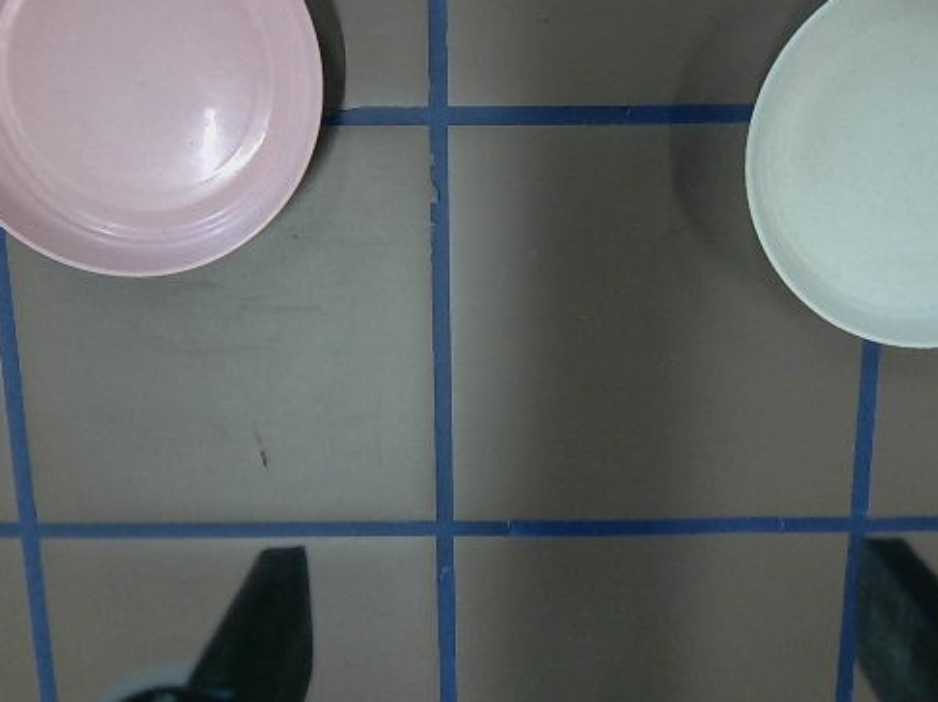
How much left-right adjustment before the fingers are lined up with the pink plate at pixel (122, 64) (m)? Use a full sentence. Centering the tool tip on the pink plate at pixel (122, 64) calls for a sideways translation of 0.217 m to the left.
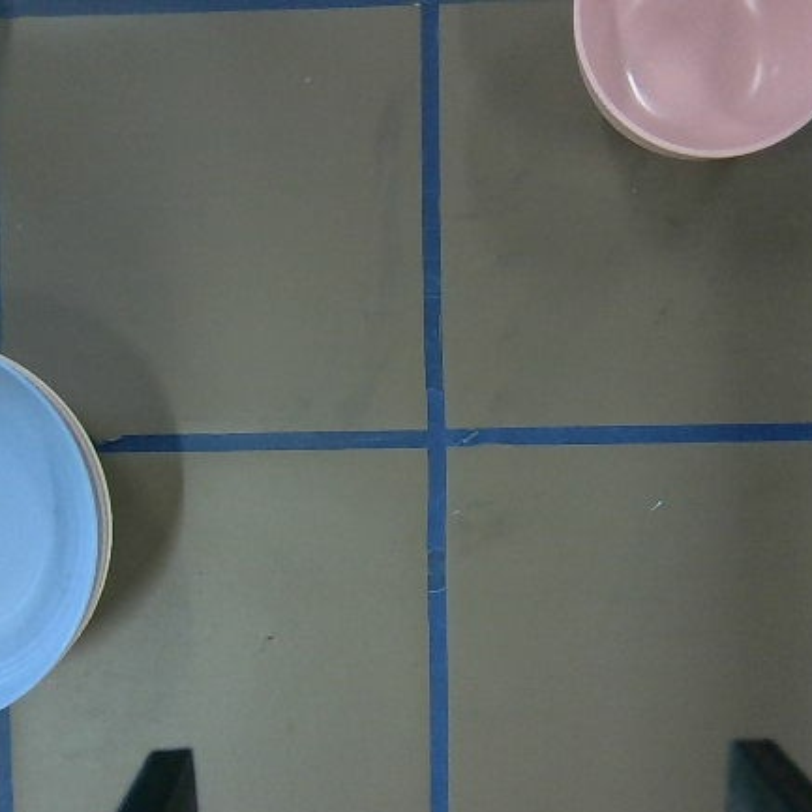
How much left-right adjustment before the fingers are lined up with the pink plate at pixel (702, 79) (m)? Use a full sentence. Centering the tool tip on the pink plate at pixel (702, 79) calls for a sideways translation of 0.151 m to the right.
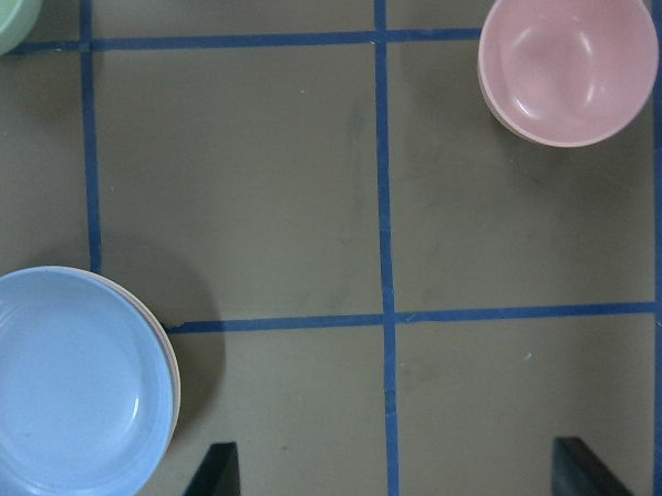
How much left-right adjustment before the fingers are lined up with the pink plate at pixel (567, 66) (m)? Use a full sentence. Centering the tool tip on the pink plate at pixel (567, 66) calls for a sideways translation of 0.168 m to the right.
